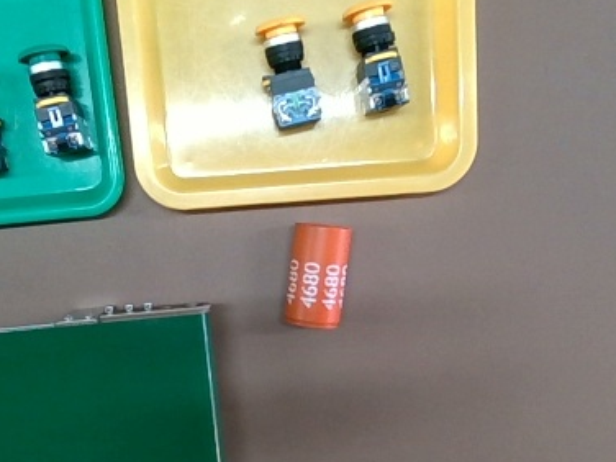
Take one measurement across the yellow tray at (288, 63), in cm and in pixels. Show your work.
Real size ≈ 26.4 cm
Edge pixels: (125, 66), (474, 60)
Size in the image = √((474 - 125)² + (66 - 60)²) = 349 px
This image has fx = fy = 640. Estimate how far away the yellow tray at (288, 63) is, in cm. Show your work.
Distance = focal length · real size / size in the image = 640 · 26.4 / 349 = 48.4 cm
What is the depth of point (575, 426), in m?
0.558
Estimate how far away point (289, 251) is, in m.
0.530
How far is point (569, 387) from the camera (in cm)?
55.2
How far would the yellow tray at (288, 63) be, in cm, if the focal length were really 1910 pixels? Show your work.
Distance = focal length · real size / size in the image = 1910 · 26.4 / 349 = 144.5 cm
